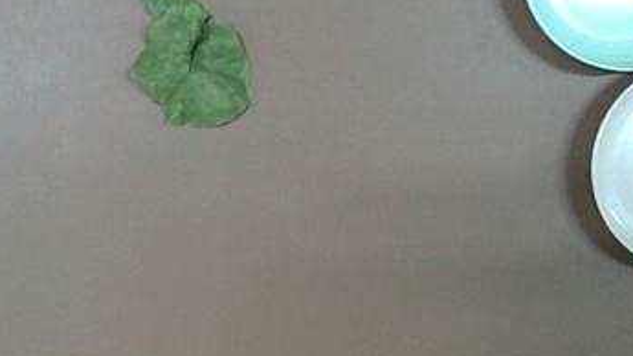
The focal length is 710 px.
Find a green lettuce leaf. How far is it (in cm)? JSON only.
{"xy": [193, 63], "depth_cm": 65.4}
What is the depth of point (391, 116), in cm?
66.5
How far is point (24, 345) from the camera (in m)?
0.687
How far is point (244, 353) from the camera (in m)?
0.687
